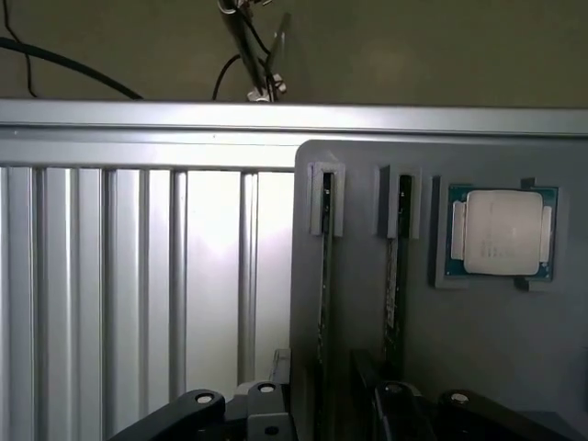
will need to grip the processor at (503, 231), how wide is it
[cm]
Somewhere near 5.2 centimetres.

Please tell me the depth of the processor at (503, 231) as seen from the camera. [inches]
It's about 7.0 inches away.

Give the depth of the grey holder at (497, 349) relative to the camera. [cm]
Approximately 19.4 centimetres.

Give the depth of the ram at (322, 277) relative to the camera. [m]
Somewhere near 0.187 metres.

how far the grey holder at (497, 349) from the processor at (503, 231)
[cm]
I get 6.6 centimetres.

